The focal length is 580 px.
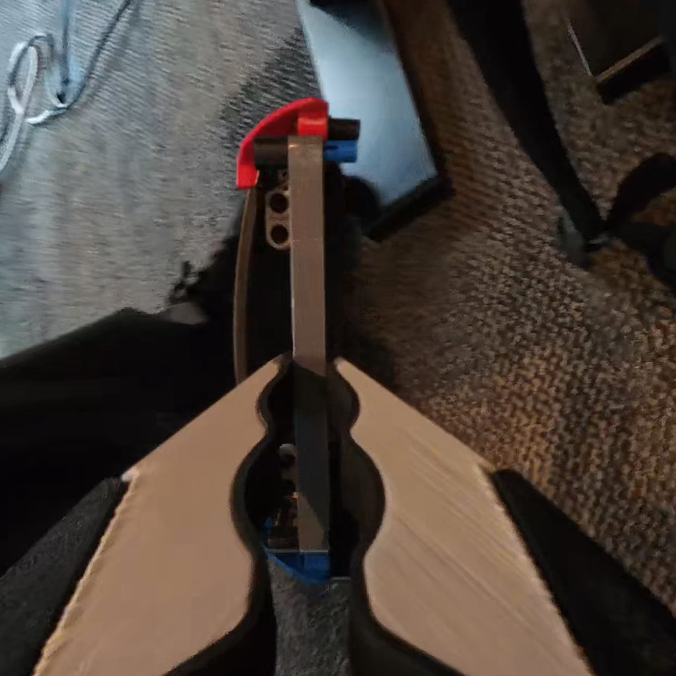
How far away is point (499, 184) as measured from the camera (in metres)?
0.445

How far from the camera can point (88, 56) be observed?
3.082ft

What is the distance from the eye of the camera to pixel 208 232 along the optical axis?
67.4 cm

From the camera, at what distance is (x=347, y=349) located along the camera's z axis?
1.629 ft

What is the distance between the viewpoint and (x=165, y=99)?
782 mm

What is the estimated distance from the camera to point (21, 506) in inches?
8.33

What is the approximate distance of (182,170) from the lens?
0.729 meters

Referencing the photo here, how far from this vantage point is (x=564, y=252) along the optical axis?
0.392 m
